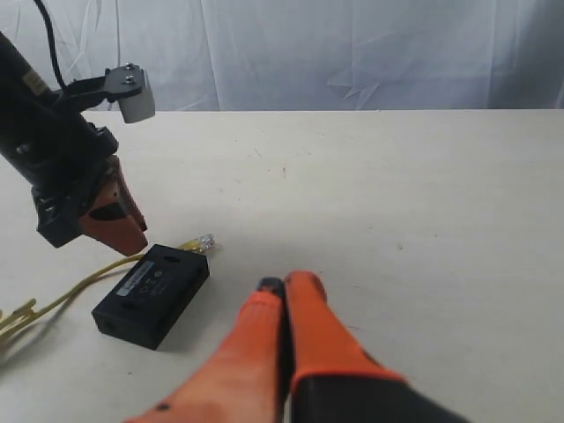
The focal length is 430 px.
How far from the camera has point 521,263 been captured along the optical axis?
0.381 meters

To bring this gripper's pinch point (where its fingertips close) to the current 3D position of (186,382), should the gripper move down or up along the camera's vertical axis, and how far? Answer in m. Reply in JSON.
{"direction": "down", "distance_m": 0.098}

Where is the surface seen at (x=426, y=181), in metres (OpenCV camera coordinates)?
(0.165, -0.014, 0.497)

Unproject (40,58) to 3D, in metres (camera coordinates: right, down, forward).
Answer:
(-0.472, -0.264, 0.859)

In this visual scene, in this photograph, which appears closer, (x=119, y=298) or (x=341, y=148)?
(x=119, y=298)

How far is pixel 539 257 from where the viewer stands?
384 mm

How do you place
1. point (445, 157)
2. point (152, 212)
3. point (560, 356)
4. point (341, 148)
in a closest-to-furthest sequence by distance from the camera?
point (560, 356)
point (152, 212)
point (445, 157)
point (341, 148)

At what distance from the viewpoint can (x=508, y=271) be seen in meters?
0.373

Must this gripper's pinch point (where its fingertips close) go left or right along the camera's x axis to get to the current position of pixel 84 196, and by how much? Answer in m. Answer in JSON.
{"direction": "left", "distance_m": 0.139}

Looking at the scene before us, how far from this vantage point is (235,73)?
80.4cm

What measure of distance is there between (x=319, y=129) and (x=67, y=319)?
40.2 cm

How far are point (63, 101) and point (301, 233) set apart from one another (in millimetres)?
241

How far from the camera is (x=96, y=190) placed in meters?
0.314

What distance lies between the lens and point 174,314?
13.61 inches

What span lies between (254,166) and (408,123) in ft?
0.778

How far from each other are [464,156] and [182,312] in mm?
383

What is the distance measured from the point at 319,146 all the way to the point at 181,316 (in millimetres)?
312

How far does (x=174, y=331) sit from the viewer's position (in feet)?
1.127

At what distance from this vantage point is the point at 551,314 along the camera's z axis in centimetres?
33.4

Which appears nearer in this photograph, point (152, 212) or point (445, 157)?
point (152, 212)

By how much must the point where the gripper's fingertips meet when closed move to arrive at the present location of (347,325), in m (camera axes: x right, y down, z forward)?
(0.050, 0.069, 0.218)

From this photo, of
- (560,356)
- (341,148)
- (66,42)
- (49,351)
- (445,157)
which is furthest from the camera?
(66,42)

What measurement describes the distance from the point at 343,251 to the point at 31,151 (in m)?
0.265

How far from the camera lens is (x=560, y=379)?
29.0 centimetres

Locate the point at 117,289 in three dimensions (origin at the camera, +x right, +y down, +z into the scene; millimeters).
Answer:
(-131, 77, 351)

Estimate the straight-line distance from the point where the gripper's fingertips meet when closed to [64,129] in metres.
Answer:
0.239

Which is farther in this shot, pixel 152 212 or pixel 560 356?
pixel 152 212
